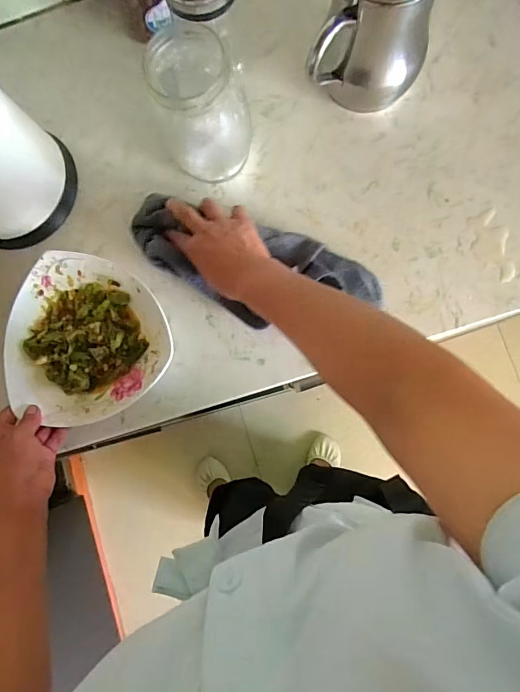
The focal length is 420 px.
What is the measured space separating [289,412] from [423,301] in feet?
2.568

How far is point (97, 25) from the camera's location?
0.565m

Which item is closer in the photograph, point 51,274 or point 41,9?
point 51,274

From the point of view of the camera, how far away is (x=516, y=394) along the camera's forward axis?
1.172 m

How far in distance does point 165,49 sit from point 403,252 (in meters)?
0.327

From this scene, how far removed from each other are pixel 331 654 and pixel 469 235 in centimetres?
46.7

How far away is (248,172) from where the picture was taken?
526 millimetres

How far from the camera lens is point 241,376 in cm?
50.2

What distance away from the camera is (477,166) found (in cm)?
50.4

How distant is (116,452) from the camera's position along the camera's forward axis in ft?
4.066

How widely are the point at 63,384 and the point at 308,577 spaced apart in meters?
0.375

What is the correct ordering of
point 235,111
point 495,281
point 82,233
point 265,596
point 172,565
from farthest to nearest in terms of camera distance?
point 82,233, point 495,281, point 235,111, point 172,565, point 265,596

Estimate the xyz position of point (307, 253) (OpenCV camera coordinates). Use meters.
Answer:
(0.052, -0.101, 0.464)

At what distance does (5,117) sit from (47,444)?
344 mm

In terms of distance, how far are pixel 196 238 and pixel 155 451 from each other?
934 mm

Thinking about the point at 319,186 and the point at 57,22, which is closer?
the point at 319,186

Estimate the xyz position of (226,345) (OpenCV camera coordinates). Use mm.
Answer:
(-40, -1, 506)

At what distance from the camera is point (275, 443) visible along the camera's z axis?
1.239 m

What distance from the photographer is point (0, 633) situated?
33.8 centimetres

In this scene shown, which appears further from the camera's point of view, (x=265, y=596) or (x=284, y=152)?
(x=284, y=152)

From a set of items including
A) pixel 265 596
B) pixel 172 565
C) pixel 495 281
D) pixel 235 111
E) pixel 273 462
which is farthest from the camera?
pixel 273 462

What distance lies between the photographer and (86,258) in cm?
49.8

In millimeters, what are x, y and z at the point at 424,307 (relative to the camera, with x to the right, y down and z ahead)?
(191, -45, 491)
